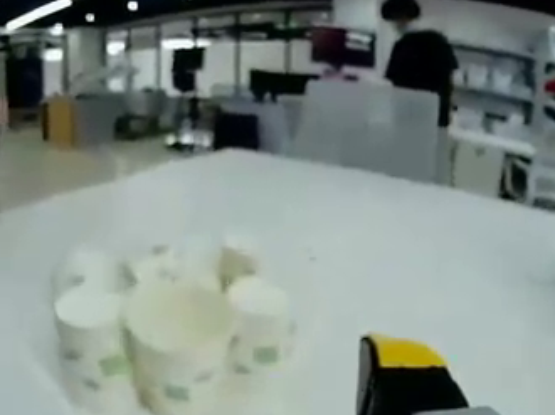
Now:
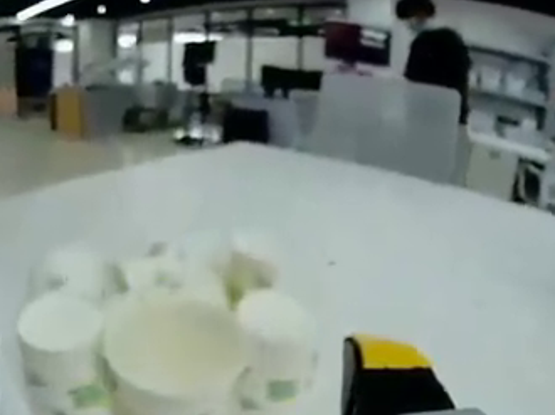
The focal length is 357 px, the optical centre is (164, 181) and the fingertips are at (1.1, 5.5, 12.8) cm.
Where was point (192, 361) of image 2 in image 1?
[195, 330]
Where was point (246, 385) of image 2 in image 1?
[237, 352]
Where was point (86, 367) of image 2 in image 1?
[113, 340]
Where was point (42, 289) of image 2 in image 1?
[65, 286]
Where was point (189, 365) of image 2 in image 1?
[192, 333]
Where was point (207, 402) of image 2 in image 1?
[208, 363]
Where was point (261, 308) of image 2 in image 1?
[248, 291]
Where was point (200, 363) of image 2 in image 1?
[201, 332]
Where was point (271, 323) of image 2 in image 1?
[256, 302]
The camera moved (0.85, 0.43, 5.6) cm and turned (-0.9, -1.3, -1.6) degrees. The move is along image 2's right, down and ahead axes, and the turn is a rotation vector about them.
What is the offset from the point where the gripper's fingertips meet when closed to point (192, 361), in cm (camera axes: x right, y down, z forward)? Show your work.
Match in image 1: (195, 330)
Lens distortion: too large to triangulate
Depth ≈ 15.8 cm
Right of the camera ≈ 1.3 cm
Down from the camera ≈ 8.8 cm
Offset = (right, down, depth) − fingertips = (1.3, 8.8, 15.8) − (1.1, 5.5, 12.8) = (0.2, 3.3, 3.0) cm
Between the fingers? no
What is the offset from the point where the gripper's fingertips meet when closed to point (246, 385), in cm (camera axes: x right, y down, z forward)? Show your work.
Match in image 1: (237, 352)
Lens distortion: too large to triangulate
Depth ≈ 17.7 cm
Right of the camera ≈ 4.7 cm
Down from the camera ≈ 11.8 cm
Offset = (right, down, depth) − fingertips = (4.7, 11.8, 17.7) − (1.1, 5.5, 12.8) = (3.6, 6.3, 4.9) cm
Between the fingers? no
